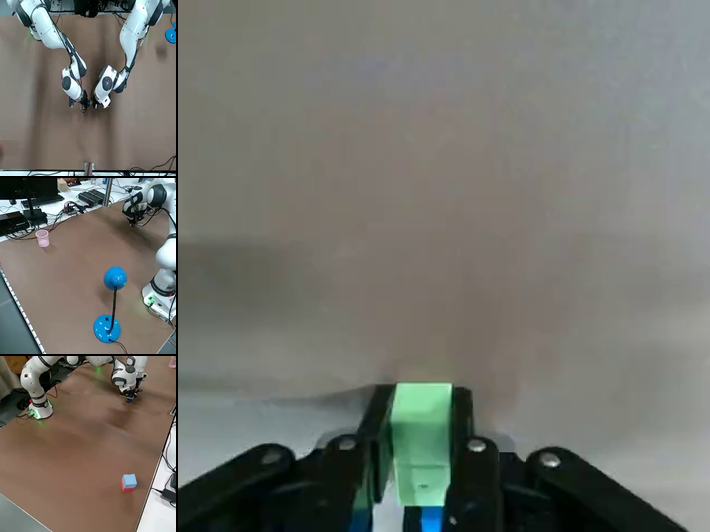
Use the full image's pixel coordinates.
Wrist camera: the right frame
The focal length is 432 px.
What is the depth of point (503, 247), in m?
0.132
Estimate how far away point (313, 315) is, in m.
0.141
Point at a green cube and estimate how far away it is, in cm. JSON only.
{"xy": [423, 439], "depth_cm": 13.9}
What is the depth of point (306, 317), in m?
0.141
